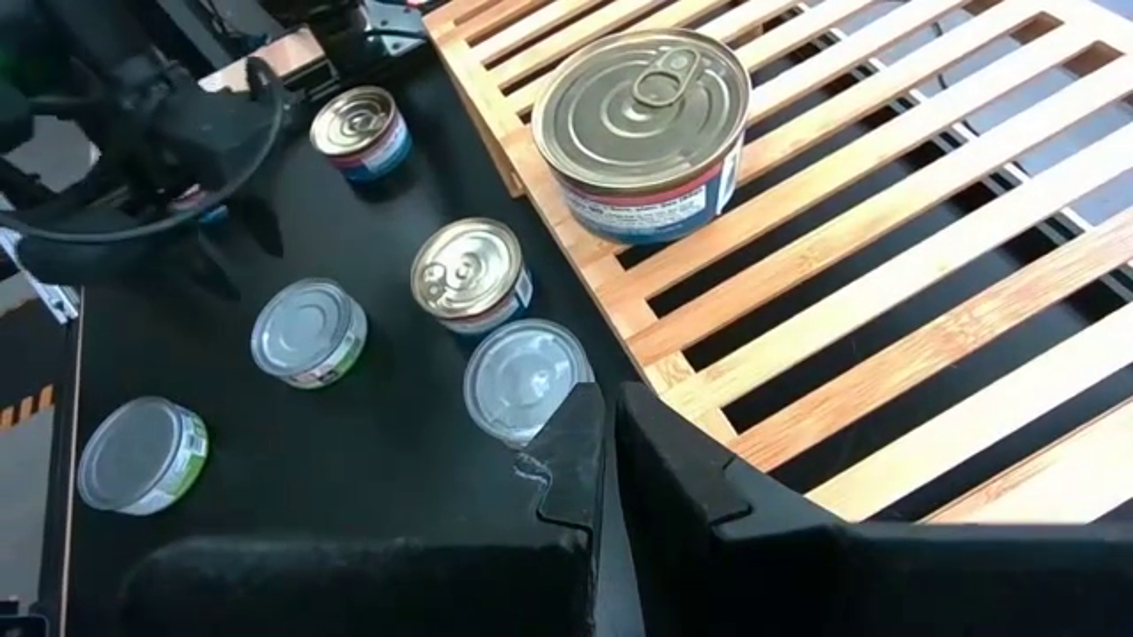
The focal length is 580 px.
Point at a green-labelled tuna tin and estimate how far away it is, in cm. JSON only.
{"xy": [308, 333], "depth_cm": 44.7}
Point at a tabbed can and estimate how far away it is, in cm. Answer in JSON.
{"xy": [470, 275], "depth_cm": 42.7}
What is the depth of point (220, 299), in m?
0.544
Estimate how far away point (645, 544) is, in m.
0.084
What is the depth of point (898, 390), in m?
0.198
